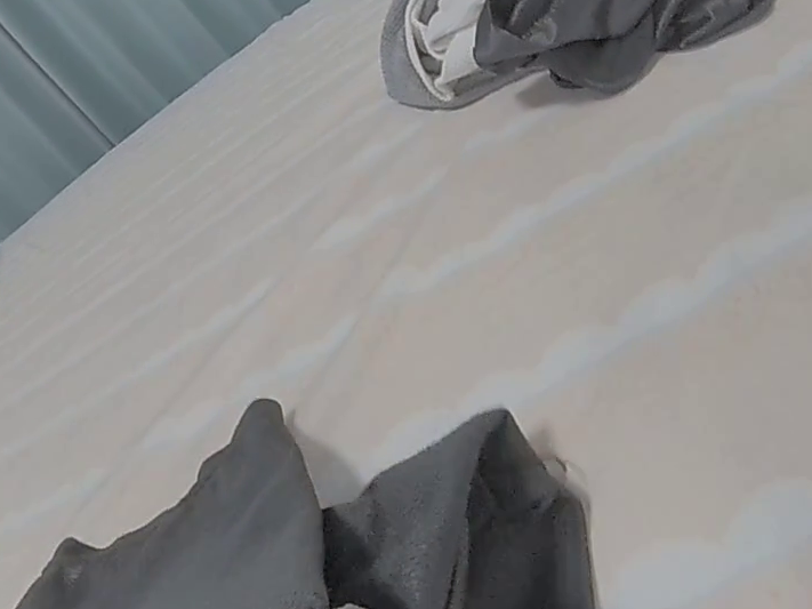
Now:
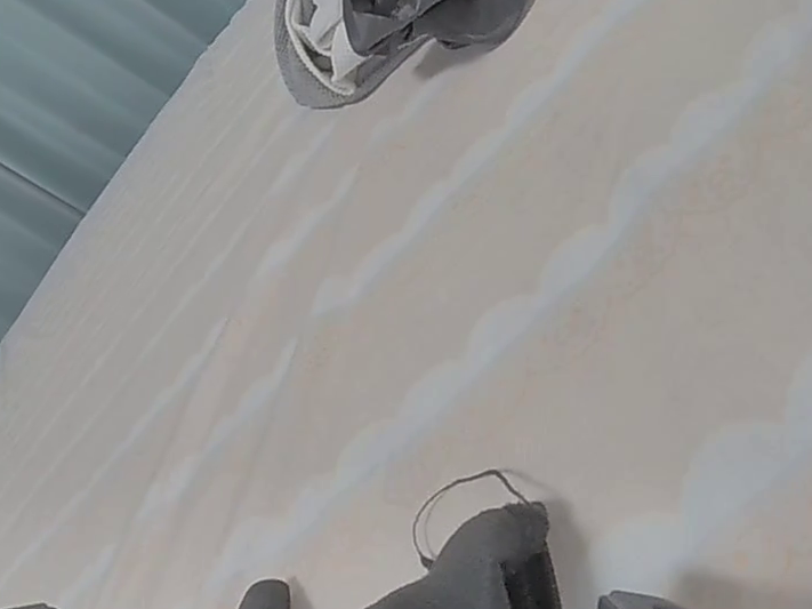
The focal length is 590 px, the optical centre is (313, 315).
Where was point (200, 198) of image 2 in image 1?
[258, 158]
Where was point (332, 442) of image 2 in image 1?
[381, 418]
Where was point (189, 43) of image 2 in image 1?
[263, 9]
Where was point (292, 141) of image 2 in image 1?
[374, 128]
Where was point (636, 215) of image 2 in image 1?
[724, 282]
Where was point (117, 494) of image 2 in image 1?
[117, 420]
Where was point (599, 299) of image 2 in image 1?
[678, 347]
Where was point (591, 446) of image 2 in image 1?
[651, 472]
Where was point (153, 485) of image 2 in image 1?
[163, 419]
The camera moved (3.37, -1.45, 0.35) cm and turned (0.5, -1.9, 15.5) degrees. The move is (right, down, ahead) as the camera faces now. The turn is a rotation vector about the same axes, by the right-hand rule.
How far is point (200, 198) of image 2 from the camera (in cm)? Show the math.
In image 1: (258, 158)
Lens distortion: small
Corrected for the turn = (258, 158) rotated by (-0.5, 1.9, -15.5) degrees = (239, 182)
Disparity in x = 239 - 200 = 39 px
Pixels from centre = 239 - 313 = -74 px
Depth = (focal length × move right - pixels from centre × move ahead) / disparity = (590 × 3.37 - (-74) × 0.35) / 39 = (1988.3 - (-25.9)) / 39 = 2014.2 / 39 = 51.6 cm
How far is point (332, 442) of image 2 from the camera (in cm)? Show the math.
In image 1: (381, 418)
Lens distortion: small
Corrected for the turn = (381, 418) rotated by (-0.5, 1.9, -15.5) degrees = (427, 399)
Disparity in x = 427 - 332 = 95 px
Pixels from centre = 427 - 313 = 114 px
Depth = (focal length × move right - pixels from centre × move ahead) / disparity = (590 × 3.37 - 114 × 0.35) / 95 = (1988.3 - 39.9) / 95 = 1948.4 / 95 = 20.5 cm
